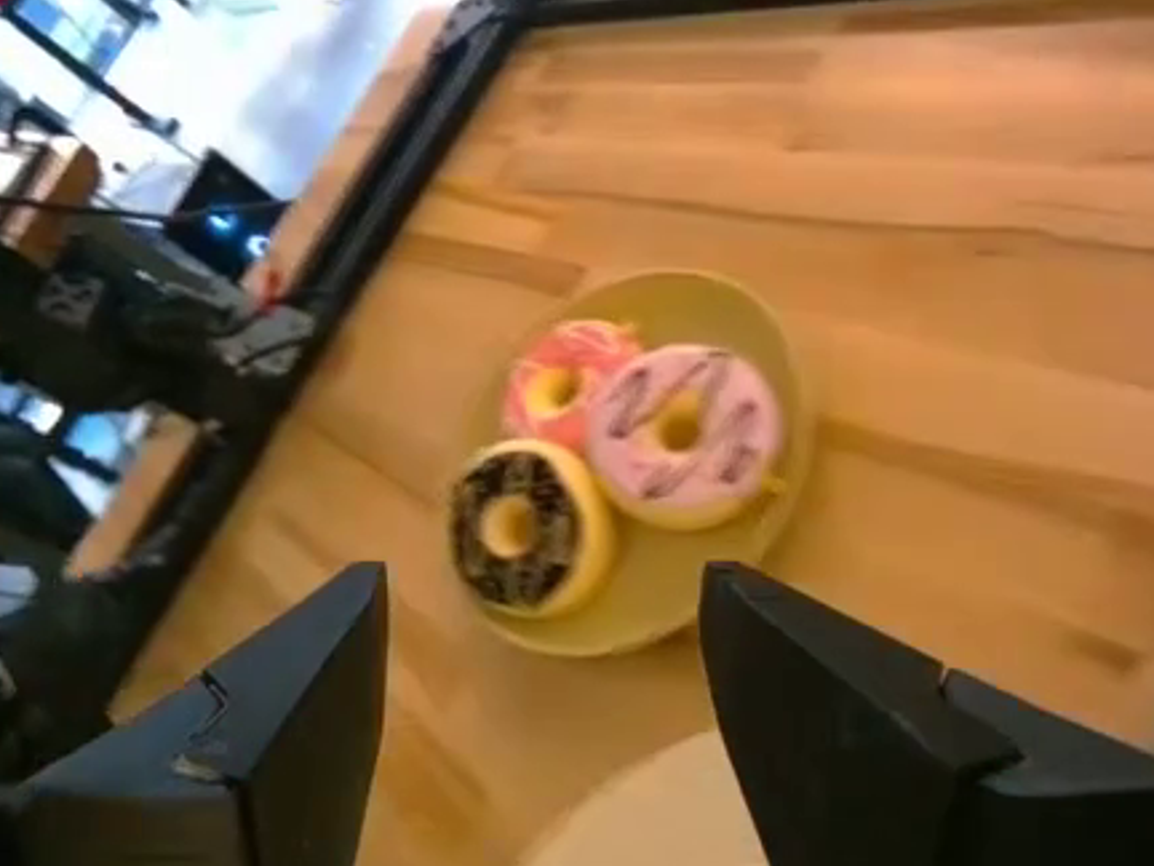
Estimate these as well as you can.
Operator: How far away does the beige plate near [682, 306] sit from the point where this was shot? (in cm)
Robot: 42.4 centimeters
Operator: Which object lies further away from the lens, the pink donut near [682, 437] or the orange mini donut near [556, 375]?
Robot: the orange mini donut
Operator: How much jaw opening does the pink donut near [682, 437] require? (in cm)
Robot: 7.9 centimeters
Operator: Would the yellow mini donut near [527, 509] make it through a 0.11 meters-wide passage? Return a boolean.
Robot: true
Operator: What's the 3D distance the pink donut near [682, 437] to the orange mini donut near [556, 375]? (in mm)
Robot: 91 millimeters
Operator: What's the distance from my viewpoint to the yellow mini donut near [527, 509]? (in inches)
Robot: 15.8 inches
